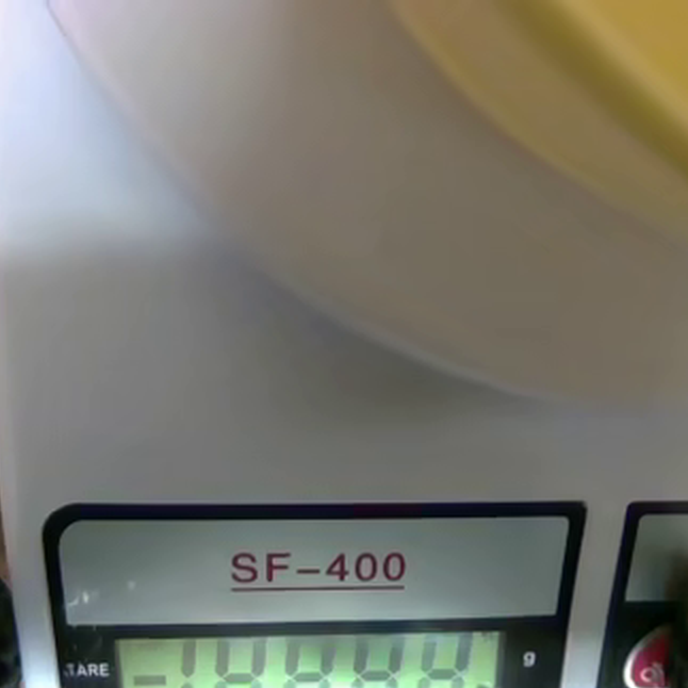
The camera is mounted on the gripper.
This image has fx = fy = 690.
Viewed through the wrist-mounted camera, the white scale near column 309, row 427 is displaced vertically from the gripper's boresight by 3.1 cm up.
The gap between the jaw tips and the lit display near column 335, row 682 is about 0.7 cm.
